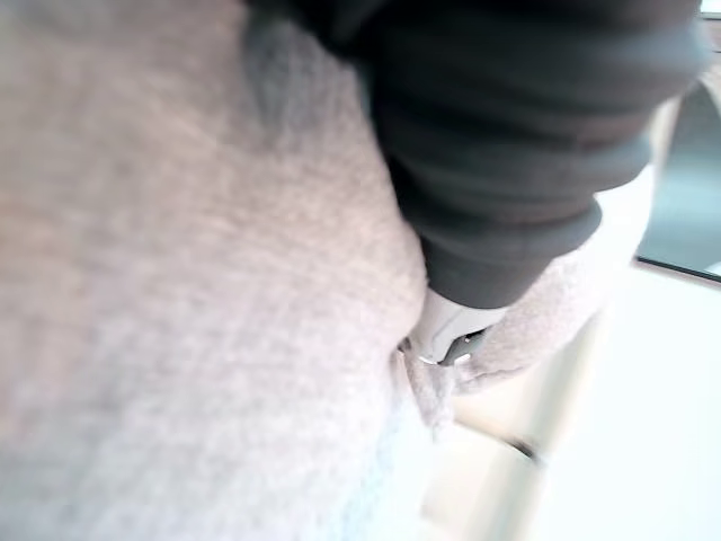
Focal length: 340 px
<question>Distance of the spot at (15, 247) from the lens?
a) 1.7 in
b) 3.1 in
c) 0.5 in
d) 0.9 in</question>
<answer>a</answer>
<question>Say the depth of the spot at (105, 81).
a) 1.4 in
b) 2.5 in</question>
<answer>a</answer>
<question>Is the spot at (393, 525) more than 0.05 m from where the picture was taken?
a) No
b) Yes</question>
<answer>b</answer>
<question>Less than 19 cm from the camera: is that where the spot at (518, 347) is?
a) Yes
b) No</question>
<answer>a</answer>
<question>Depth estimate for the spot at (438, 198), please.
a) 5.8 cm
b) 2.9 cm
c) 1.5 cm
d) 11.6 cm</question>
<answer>a</answer>
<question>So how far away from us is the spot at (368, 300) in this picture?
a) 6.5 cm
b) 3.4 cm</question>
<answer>a</answer>
